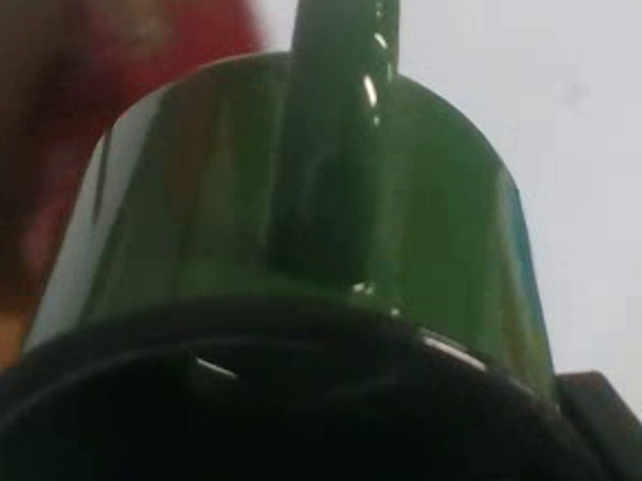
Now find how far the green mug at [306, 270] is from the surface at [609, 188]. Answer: 49.7 centimeters
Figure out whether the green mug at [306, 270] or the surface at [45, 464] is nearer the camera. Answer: The green mug at [306, 270]
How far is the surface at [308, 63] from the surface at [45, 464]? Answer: 6.9 centimeters
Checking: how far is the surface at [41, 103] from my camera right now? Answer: 40.7 centimeters
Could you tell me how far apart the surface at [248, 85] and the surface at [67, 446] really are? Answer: 5.5 centimeters
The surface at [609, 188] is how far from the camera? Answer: 61.8 centimeters
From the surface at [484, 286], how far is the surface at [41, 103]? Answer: 27.7 centimeters
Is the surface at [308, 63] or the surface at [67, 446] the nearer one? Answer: The surface at [308, 63]
